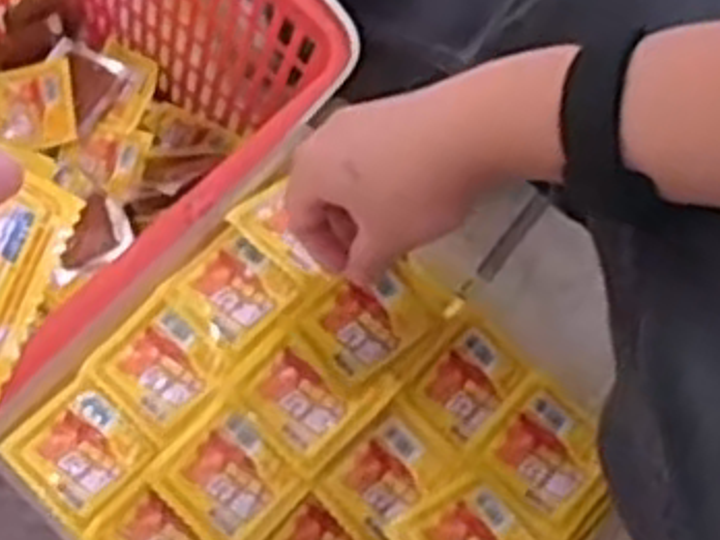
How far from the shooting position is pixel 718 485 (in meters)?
0.481

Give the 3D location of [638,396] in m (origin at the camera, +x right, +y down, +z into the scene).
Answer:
(0.115, 0.052, 0.533)

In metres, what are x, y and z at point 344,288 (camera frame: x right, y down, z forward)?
(-0.009, 0.009, 0.619)

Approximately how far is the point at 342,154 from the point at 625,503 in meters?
0.190

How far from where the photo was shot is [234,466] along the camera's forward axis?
637 millimetres

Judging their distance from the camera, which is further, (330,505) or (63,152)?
(63,152)

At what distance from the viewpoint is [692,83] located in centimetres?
46.0

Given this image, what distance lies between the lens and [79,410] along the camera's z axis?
2.120 ft

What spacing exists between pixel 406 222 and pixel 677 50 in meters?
0.138

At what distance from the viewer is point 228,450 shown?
637 mm

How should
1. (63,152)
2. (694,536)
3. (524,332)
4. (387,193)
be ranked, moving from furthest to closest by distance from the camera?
(63,152) > (524,332) > (387,193) > (694,536)

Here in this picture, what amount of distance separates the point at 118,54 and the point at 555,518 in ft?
1.718

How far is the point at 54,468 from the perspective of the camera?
0.633m

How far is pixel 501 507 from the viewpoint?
654mm

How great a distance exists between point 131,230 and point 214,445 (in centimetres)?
31.4

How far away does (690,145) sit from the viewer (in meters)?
0.463

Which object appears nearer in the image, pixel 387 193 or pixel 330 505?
pixel 387 193

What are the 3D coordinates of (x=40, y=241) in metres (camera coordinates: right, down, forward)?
(-0.085, -0.008, 0.315)

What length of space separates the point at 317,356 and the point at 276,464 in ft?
0.207

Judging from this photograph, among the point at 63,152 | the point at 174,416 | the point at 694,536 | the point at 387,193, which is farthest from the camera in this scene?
the point at 63,152

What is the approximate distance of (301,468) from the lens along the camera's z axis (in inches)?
25.47

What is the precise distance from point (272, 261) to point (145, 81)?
0.351 metres

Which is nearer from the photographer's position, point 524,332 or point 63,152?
point 524,332
